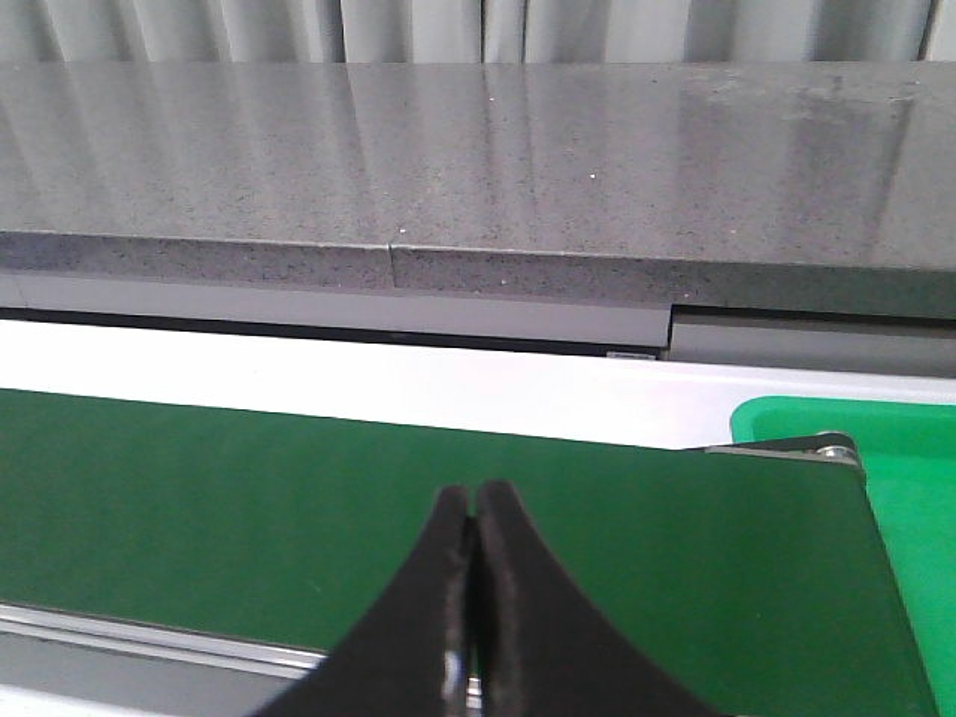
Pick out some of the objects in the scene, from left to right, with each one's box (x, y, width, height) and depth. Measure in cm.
1. dark green board: [0, 391, 935, 326], 32.7 cm
2. gray stone slab: [0, 63, 956, 255], 65.4 cm
3. bright green tray: [732, 397, 224, 320], 48.6 cm

